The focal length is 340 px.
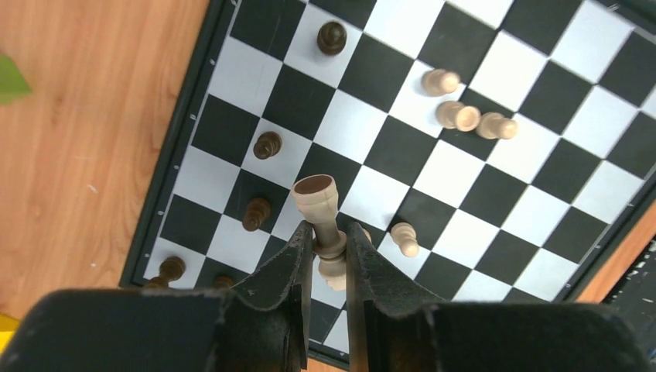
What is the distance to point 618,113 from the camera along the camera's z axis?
0.211 m

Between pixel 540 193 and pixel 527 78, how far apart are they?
0.077m

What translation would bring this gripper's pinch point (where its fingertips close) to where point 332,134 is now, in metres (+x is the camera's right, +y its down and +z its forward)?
(0.000, -0.052, 0.063)

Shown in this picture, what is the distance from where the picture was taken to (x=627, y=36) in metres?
0.197

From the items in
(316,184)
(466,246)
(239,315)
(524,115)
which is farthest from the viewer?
(466,246)

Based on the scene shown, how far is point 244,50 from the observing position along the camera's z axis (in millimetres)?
197

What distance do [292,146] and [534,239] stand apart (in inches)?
7.17

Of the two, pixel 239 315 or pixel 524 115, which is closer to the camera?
pixel 239 315

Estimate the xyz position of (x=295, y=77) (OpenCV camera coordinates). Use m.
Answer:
(-0.023, -0.067, 0.202)

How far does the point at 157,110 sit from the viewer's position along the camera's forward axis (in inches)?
8.92

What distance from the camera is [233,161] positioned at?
0.217 m

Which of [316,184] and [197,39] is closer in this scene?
[316,184]

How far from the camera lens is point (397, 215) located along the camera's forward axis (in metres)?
0.229

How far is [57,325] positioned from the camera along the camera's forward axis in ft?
0.106

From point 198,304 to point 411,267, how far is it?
224 millimetres

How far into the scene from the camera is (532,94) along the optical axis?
8.11 inches

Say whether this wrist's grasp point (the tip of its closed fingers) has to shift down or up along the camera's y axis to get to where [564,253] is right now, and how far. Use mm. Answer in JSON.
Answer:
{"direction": "down", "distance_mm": 29}

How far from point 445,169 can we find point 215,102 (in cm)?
15.3

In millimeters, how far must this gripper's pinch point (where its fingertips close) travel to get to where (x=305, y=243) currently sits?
37

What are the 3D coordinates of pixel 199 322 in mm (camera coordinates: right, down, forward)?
(-13, 13, 33)

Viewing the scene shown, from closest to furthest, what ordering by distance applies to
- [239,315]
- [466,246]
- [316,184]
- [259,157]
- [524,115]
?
[239,315] < [316,184] < [259,157] < [524,115] < [466,246]

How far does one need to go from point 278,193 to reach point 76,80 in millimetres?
154

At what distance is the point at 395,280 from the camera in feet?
0.277

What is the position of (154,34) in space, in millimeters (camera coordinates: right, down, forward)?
(-115, -99, 212)

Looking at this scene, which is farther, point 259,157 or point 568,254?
point 568,254

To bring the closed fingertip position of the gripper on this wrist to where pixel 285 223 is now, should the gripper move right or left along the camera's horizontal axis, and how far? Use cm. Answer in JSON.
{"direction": "left", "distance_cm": 3.2}

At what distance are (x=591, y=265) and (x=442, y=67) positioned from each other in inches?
7.25
